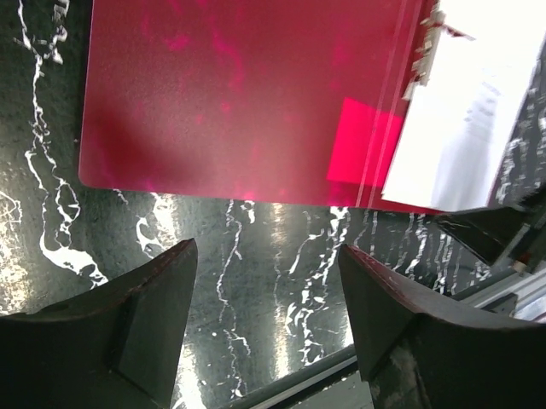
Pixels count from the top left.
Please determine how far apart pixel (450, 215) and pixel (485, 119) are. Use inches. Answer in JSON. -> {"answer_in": 5.3}
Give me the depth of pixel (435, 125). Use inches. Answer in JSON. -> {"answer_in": 13.8}
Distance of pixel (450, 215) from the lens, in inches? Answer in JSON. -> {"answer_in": 14.2}
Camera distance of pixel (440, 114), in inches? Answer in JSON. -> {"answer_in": 13.8}
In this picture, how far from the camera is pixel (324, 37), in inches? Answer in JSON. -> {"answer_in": 10.2}
